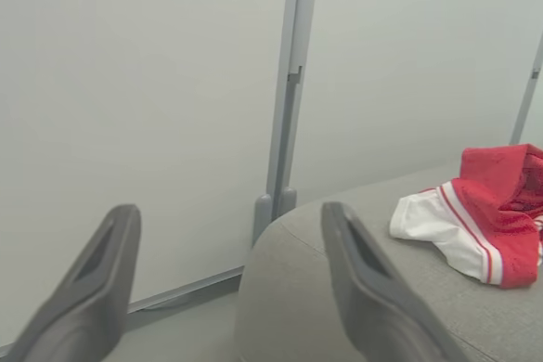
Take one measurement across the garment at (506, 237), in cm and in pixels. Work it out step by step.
Real size: about 13.3 cm
Edge pixels: (459, 176), (536, 275)
Size in the image = sqrt((536 - 459)^2 + (275 - 176)^2) = 125 px
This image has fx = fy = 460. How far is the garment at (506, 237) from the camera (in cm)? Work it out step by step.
Distance from the camera = focal length * real size / size in the image = 460 * 13.3 / 125 = 48.9 cm
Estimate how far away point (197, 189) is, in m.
0.853
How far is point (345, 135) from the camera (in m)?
1.081
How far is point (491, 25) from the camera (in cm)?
133.6
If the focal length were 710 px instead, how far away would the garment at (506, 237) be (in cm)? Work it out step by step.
Distance from the camera = focal length * real size / size in the image = 710 * 13.3 / 125 = 75.5 cm
